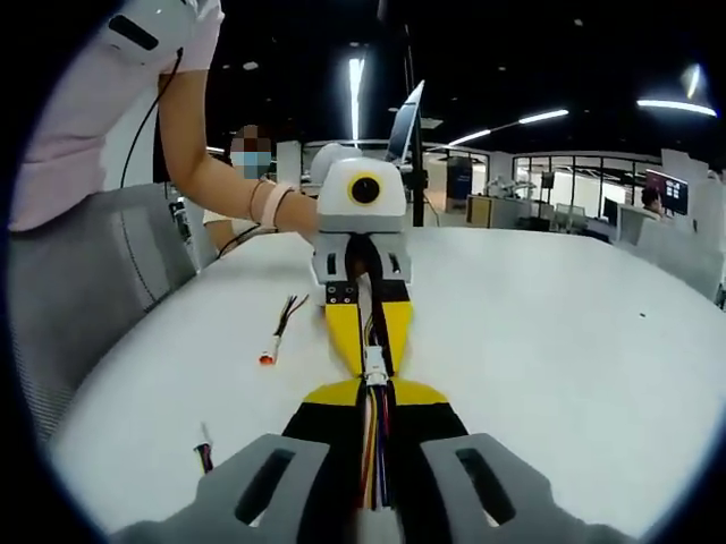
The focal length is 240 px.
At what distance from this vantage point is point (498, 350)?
0.151 m

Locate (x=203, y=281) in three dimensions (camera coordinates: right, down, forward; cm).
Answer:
(-23.5, 0.7, 27.7)

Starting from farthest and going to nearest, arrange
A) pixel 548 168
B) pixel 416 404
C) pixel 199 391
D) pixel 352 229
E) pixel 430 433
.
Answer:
pixel 548 168, pixel 352 229, pixel 199 391, pixel 416 404, pixel 430 433

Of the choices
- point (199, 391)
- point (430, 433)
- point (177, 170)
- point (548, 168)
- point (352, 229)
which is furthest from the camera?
point (548, 168)

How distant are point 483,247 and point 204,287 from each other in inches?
18.41

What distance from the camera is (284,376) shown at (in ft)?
0.436

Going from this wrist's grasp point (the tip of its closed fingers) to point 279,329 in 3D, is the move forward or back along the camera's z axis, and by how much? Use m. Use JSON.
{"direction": "forward", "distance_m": 0.053}

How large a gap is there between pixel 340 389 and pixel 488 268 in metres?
0.291

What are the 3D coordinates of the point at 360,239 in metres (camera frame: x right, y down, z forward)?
(-0.010, -0.033, 0.215)

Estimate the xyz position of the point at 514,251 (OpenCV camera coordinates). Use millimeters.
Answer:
(279, -50, 408)

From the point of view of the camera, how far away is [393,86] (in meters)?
3.069

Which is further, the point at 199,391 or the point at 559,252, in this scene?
the point at 559,252

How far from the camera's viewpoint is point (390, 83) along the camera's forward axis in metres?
2.942

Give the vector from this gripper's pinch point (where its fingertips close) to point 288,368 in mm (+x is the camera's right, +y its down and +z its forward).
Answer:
(-65, 4, 13)

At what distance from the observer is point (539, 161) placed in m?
4.426

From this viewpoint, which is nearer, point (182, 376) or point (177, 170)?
point (182, 376)

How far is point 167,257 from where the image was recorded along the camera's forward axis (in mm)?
252

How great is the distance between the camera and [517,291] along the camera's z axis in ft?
0.787

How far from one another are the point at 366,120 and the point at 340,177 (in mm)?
5494

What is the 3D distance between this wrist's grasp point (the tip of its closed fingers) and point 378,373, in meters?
0.007

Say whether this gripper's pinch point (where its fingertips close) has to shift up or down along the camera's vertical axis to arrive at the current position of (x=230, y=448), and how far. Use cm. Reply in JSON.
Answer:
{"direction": "down", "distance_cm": 2.9}

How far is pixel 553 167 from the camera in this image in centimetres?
408.8

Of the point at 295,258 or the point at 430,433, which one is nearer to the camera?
the point at 430,433

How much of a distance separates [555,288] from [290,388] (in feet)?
1.033

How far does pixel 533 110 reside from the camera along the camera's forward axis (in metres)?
2.817

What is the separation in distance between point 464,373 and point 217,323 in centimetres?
20.7

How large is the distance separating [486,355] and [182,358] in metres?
0.226
